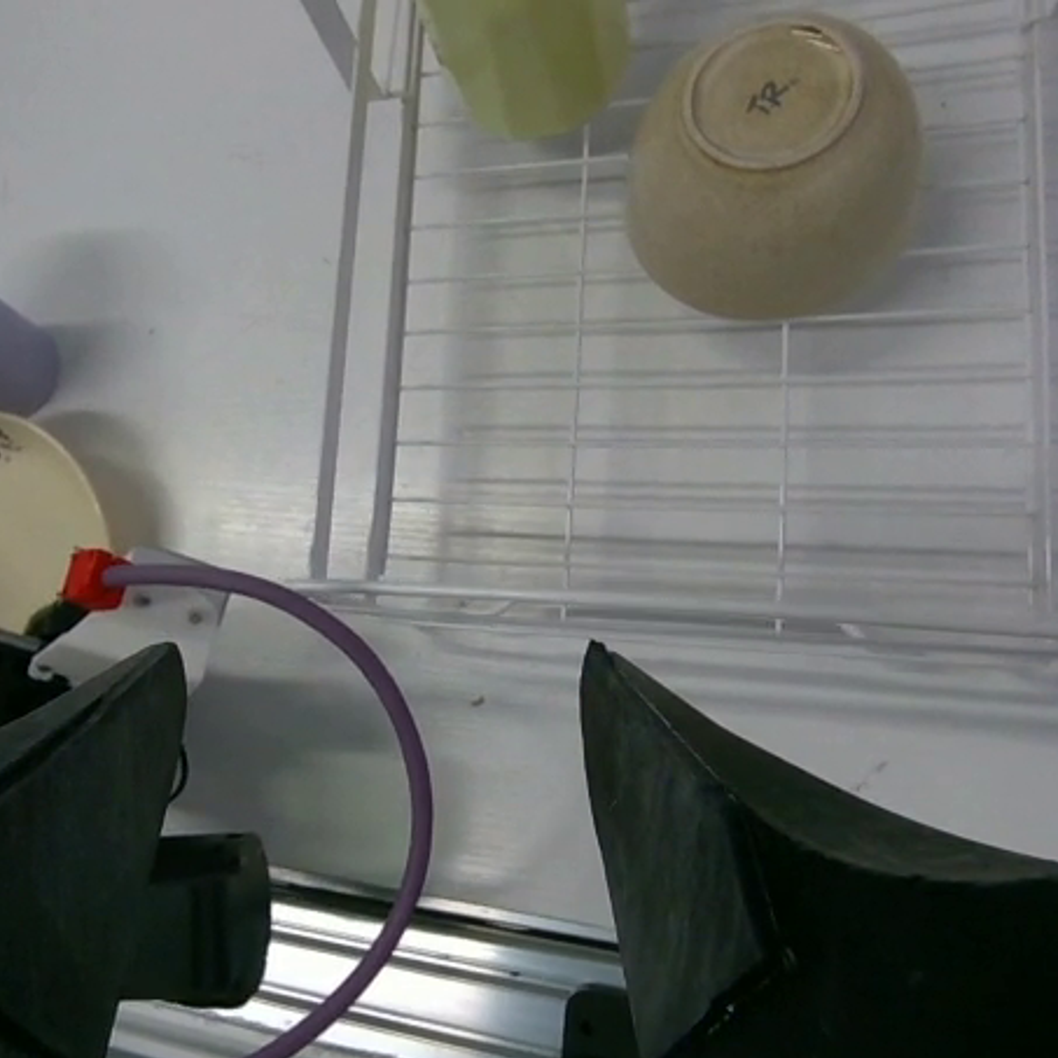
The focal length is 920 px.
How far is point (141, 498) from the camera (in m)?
0.512
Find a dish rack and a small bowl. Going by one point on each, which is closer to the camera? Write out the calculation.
Dish rack: at (603, 456), depth ~ 43.3 cm
Small bowl: at (778, 141), depth ~ 31.9 cm
Compare the depths: 31.9 < 43.3
Closer: small bowl
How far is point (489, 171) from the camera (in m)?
0.471
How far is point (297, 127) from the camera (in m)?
0.515
